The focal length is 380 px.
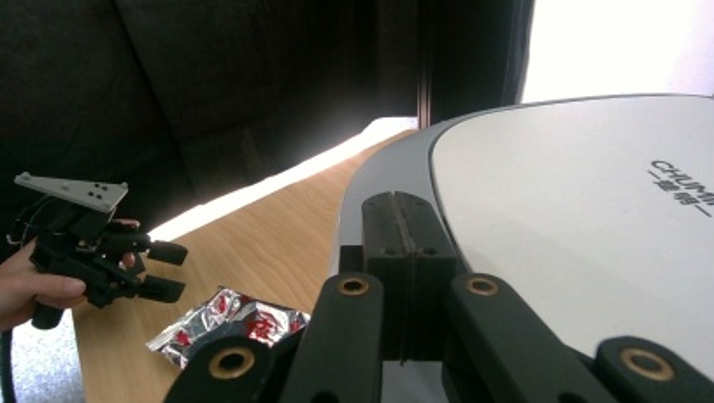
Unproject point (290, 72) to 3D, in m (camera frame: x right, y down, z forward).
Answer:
(-0.233, -0.452, 1.338)

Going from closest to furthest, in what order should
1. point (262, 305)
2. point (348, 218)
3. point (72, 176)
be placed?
point (348, 218) → point (262, 305) → point (72, 176)

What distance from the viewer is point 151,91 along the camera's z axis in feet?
3.648

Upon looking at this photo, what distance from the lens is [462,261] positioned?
0.314 feet

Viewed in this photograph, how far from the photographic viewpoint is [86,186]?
357 millimetres

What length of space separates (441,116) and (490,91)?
0.228m

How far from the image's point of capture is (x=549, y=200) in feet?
0.433

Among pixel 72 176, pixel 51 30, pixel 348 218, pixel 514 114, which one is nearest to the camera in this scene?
pixel 348 218

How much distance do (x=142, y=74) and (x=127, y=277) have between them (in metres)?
0.921

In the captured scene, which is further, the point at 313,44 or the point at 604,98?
the point at 313,44

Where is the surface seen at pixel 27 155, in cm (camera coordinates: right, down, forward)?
(-87.2, -12.3, 101.0)

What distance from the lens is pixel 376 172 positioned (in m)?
0.163

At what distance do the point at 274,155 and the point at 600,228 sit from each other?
4.571 ft

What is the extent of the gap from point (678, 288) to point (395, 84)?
160.1cm

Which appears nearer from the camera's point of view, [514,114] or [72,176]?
[514,114]

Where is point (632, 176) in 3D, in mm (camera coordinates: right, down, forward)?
(101, -9, 137)

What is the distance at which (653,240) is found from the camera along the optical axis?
11.2 centimetres

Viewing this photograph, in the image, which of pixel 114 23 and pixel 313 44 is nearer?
pixel 114 23

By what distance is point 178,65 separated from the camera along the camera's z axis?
43.98 inches

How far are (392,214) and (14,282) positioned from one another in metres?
0.393

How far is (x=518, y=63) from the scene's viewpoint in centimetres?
155.8

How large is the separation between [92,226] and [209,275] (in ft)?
0.485

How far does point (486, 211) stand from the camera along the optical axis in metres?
0.132
